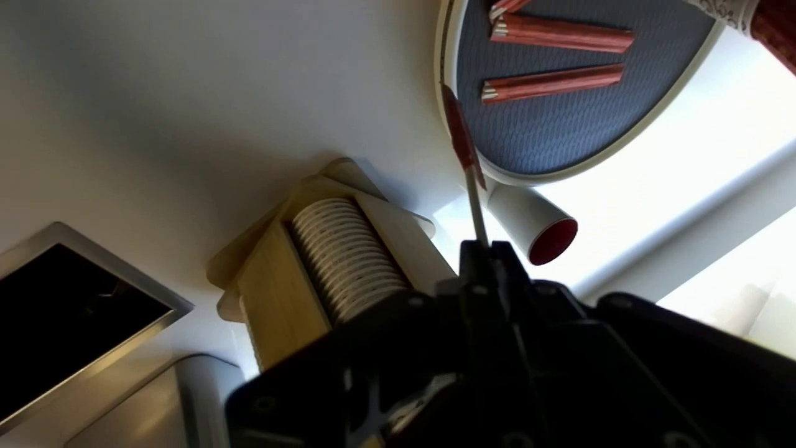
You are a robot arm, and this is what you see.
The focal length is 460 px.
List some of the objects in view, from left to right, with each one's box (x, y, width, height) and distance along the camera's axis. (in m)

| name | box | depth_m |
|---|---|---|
| round gray tray | [436, 0, 287, 184] | 0.617 |
| white paper cup | [488, 184, 90, 81] | 0.603 |

